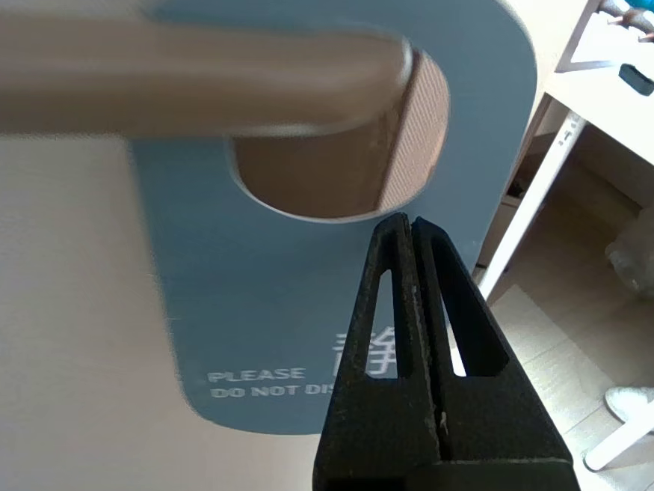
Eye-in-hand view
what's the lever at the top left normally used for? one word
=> Opening
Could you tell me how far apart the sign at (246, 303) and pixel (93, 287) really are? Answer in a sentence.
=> Taking depth into account, the sign at (246, 303) and pixel (93, 287) are 3.8 in apart.
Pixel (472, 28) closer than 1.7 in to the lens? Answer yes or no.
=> No.
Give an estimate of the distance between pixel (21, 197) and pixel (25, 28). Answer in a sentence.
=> Taking depth into account, pixel (21, 197) and pixel (25, 28) are 4.4 in apart.
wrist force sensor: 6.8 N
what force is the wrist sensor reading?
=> The wrist force sensor reads 6.8 N.
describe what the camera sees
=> A black two-finger gripper is in front of a blue-grey do-not-disturb sign hanging on a door handle, with a white-legged table and a tiled floor off to the right.
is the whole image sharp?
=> No, the handle close to the camera looks soft and blurry.
